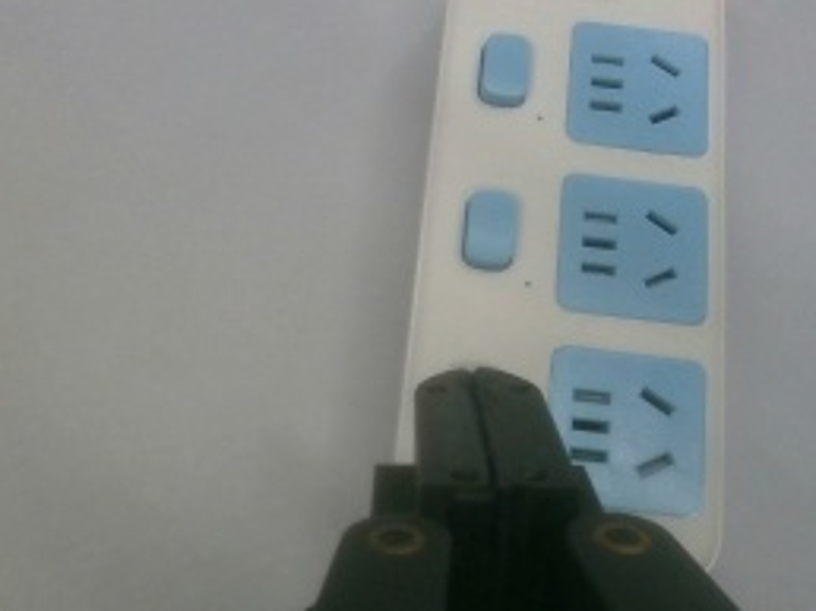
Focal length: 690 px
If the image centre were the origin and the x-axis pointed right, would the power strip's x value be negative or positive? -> positive
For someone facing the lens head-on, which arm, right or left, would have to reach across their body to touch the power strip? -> right
